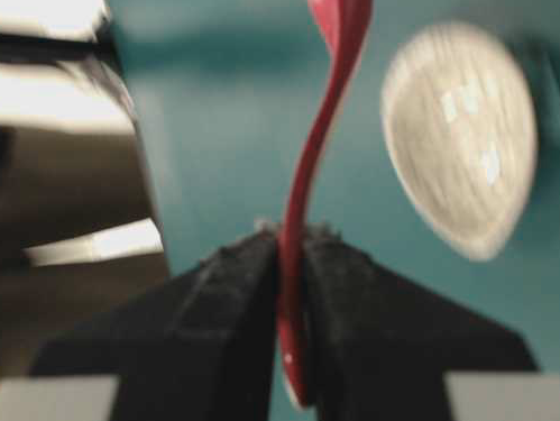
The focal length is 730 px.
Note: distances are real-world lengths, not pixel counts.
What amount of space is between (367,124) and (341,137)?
0.016m

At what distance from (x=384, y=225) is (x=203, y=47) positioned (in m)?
0.145

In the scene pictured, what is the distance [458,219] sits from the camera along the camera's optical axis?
0.287 m

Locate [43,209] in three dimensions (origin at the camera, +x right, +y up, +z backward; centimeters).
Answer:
(-24.8, 0.1, -77.3)

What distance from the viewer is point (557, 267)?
0.283 metres

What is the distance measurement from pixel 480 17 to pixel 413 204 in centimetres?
8.4

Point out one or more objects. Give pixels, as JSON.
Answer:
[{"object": "spoon", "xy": [324, 103]}]

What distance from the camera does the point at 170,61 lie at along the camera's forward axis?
0.415m

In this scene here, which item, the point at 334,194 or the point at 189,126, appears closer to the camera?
the point at 334,194

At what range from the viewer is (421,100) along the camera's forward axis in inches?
11.46

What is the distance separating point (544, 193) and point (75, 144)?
2.028 feet

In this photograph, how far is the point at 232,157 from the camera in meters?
0.390

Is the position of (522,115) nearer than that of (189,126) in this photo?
Yes

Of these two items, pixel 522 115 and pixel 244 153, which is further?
pixel 244 153

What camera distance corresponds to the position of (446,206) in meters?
0.291

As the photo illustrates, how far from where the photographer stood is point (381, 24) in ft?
1.066

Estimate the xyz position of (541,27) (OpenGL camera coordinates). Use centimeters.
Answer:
(10.1, 7.1, -27.9)

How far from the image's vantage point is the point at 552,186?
281mm
